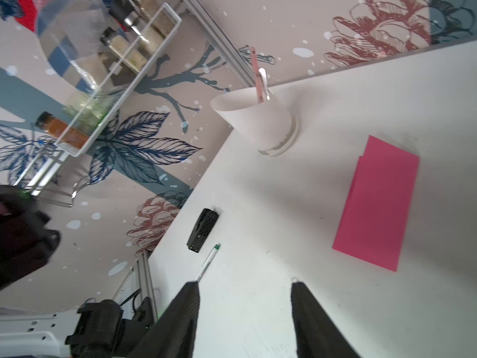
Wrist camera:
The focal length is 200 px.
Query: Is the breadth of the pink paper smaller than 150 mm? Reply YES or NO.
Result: YES.
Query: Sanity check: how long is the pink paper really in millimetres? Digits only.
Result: 144
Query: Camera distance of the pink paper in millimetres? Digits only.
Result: 248
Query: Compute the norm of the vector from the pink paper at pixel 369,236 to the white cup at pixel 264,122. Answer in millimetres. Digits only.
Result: 267
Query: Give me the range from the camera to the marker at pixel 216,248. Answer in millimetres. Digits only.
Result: 459
